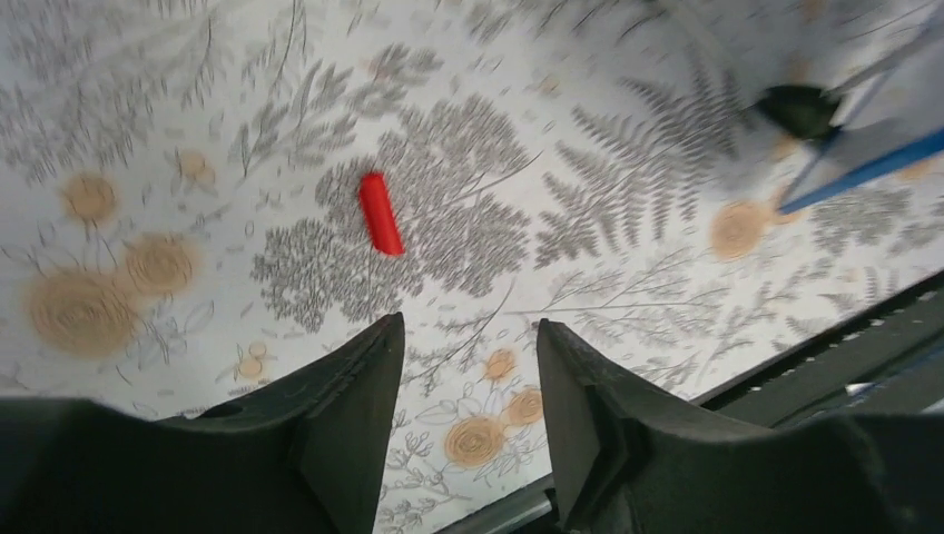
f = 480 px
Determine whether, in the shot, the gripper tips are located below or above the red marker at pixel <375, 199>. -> Below
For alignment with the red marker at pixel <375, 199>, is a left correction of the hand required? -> Yes
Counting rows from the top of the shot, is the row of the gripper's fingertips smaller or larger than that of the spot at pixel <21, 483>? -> Smaller
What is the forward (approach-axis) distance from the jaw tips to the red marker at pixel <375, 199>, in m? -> 0.097 m
